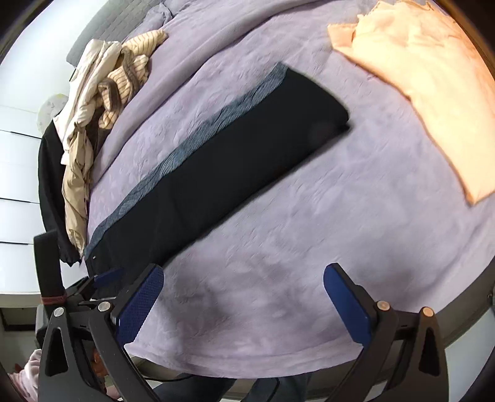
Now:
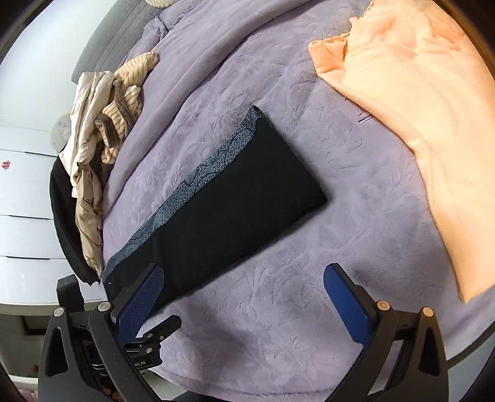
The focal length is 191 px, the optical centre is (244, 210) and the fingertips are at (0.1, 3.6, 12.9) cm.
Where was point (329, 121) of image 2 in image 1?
[344, 77]
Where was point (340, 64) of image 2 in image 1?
[349, 43]
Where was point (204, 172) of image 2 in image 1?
[229, 112]
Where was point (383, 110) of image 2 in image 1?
[386, 71]
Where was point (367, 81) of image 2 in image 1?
[372, 55]
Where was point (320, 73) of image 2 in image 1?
[335, 46]
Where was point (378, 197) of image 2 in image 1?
[390, 123]
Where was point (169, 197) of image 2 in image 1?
[184, 141]
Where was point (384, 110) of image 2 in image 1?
[387, 70]
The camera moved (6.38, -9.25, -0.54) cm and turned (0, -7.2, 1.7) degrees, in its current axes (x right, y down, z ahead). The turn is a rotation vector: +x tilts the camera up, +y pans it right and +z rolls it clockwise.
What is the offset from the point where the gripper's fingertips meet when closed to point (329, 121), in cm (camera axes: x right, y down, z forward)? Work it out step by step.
In image 1: (344, 77)
Lens distortion: too large to triangulate
Depth: about 17.2 cm
Right of the camera: about 9.0 cm
Down from the camera: about -9.5 cm
From the fingertips = (right, down, depth) - fingertips = (9.0, -9.5, 17.2) - (0.1, 3.6, 12.9) = (8.9, -13.1, 4.3) cm
Between the fingers? no
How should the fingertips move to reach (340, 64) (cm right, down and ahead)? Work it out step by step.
In image 1: (349, 43)
Lens distortion: too large to triangulate
Depth: about 15.2 cm
Right of the camera: about 11.2 cm
Down from the camera: about -17.2 cm
From the fingertips = (right, down, depth) - fingertips = (11.2, -17.2, 15.2) - (0.1, 3.6, 12.9) = (11.1, -20.8, 2.3) cm
Between the fingers? no
